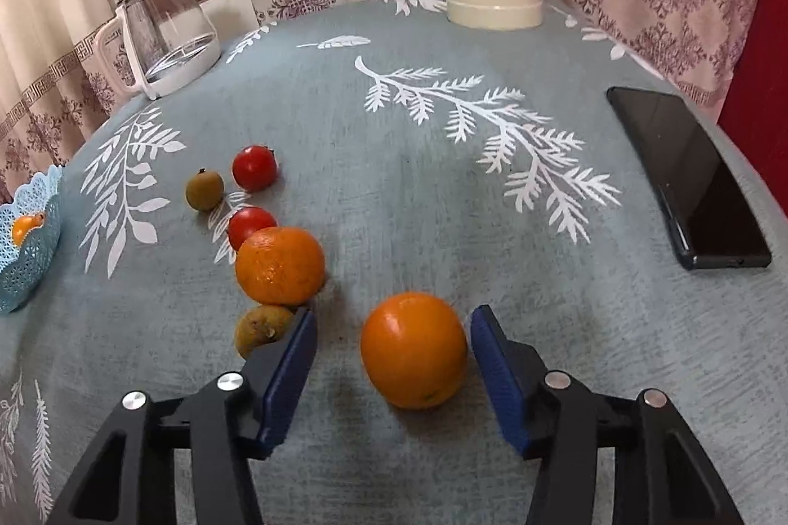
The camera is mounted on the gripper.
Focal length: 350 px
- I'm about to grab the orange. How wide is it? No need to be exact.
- 35 mm.
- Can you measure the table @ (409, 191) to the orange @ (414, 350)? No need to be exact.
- 104 mm.
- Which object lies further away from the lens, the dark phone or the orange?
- The dark phone.
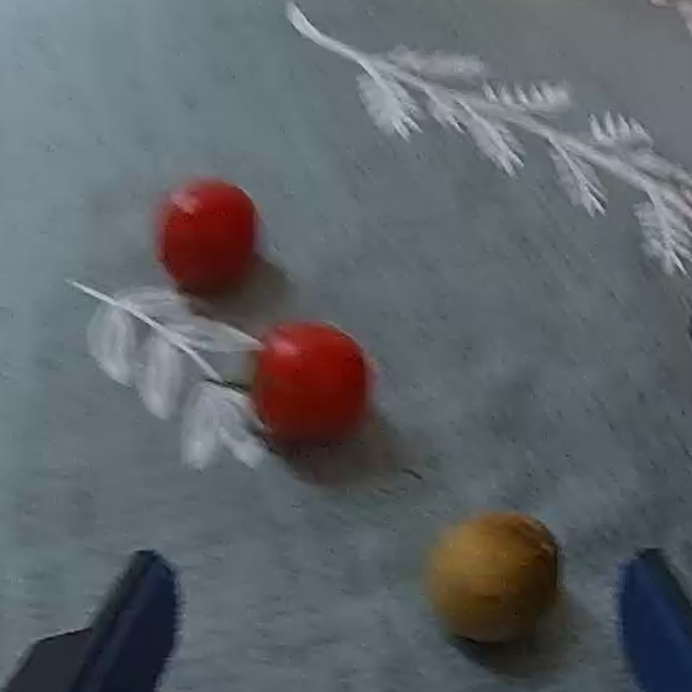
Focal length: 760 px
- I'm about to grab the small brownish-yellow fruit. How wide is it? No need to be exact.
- 26 mm.
